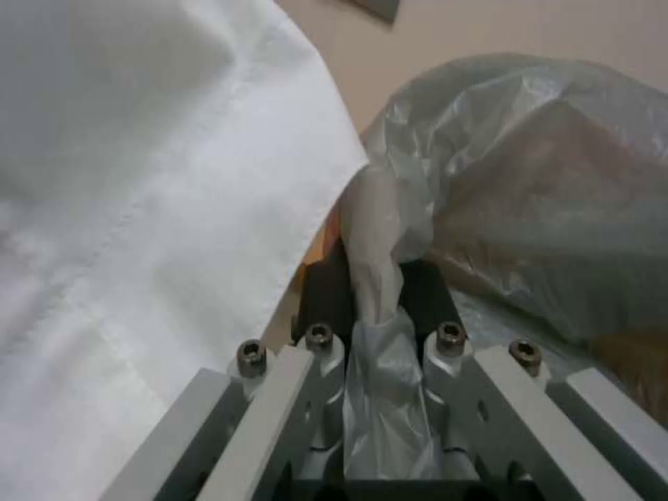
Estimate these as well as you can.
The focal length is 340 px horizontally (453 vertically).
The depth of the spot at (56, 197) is 6 centimetres.
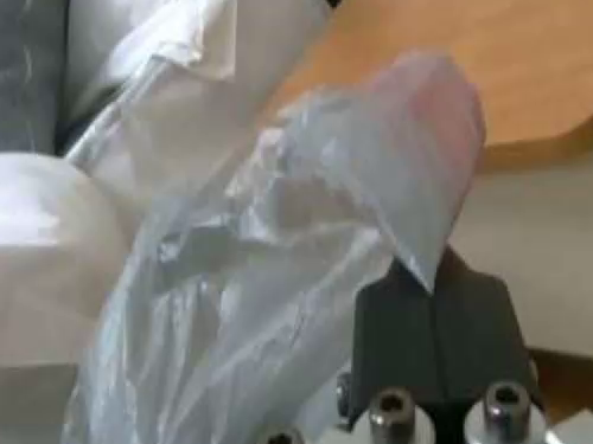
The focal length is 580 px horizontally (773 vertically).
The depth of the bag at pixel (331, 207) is 15 centimetres.
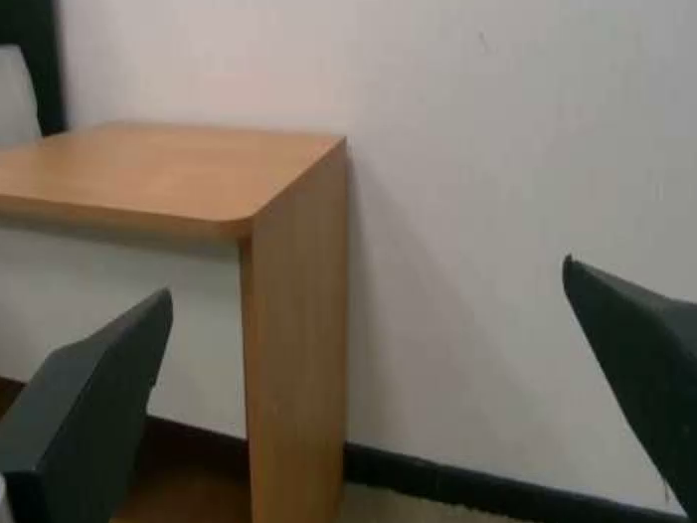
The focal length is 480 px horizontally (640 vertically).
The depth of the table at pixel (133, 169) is 51 centimetres.
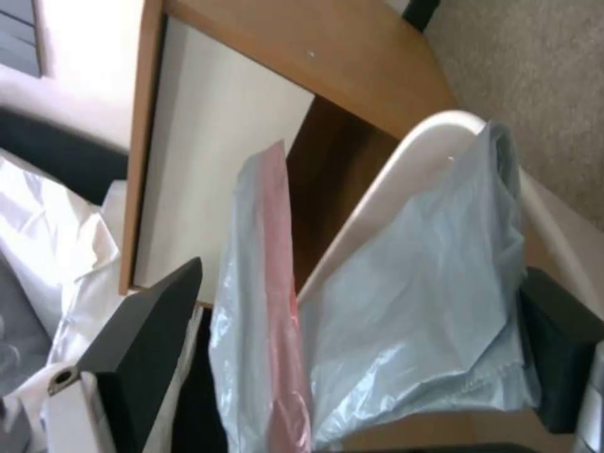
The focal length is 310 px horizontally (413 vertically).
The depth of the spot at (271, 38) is 31 centimetres.
